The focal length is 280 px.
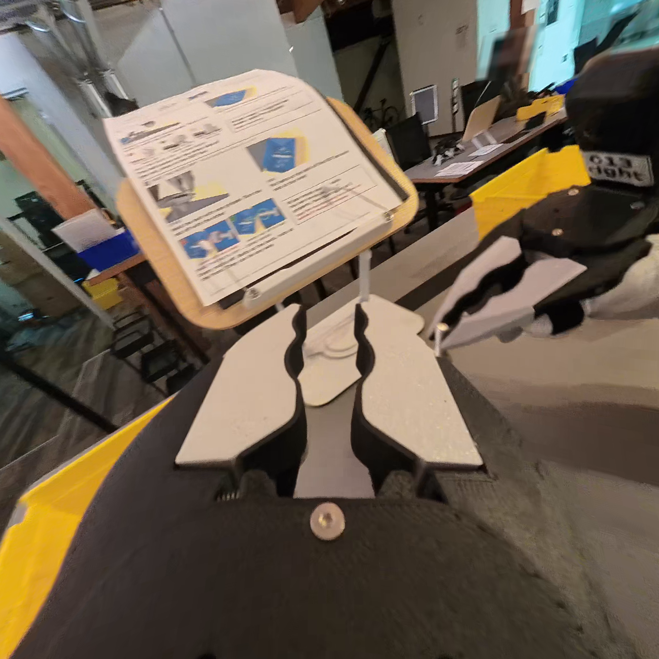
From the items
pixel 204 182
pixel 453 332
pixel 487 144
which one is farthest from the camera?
pixel 487 144

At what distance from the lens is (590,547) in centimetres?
20.3

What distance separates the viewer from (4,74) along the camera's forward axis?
2.306 m

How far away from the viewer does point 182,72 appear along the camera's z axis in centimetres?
326.2

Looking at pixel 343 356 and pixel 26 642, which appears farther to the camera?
pixel 343 356

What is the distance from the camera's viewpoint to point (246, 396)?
0.078 m

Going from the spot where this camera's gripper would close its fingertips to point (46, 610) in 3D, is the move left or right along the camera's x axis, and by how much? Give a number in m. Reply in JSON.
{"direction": "left", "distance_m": 0.044}

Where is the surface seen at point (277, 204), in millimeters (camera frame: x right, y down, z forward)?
(-65, -158, 349)

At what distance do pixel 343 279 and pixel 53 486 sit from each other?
9.071ft

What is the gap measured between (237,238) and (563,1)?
23.504 feet

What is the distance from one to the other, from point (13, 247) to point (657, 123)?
21.676 feet

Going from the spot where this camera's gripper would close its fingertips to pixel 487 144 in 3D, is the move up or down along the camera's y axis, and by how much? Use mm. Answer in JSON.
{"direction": "up", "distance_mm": 1560}

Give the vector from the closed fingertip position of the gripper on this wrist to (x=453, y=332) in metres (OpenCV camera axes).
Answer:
(0.090, 0.013, 0.060)

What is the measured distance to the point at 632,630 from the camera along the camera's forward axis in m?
0.172

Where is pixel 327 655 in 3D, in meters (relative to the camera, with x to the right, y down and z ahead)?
(0.000, 0.043, 0.036)

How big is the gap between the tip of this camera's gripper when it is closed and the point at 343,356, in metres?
0.292

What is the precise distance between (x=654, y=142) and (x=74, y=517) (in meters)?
0.590

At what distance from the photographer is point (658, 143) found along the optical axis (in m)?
0.147

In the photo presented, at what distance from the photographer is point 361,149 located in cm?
38.4

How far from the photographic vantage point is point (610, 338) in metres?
0.317

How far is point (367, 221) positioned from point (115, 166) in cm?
387.8

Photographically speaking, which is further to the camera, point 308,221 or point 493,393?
point 308,221

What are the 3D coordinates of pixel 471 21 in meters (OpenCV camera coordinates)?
(2.500, -5.408, 4.859)

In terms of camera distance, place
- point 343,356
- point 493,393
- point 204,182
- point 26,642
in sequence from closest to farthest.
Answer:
point 26,642, point 493,393, point 204,182, point 343,356

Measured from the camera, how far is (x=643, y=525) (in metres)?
0.203

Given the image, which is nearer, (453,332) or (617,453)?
(453,332)

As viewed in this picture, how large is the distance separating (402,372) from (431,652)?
5.9cm
